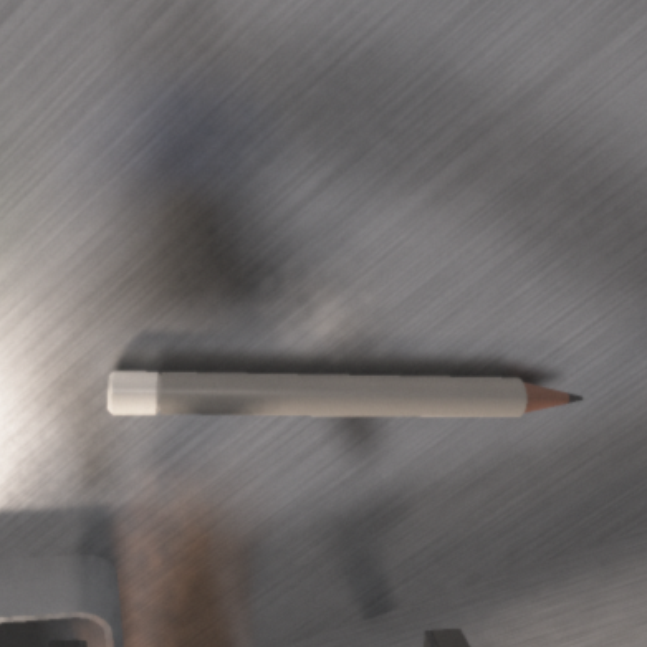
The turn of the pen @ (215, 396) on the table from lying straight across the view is 8°.
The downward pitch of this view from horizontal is 59°.
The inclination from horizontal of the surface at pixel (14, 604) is 90°.
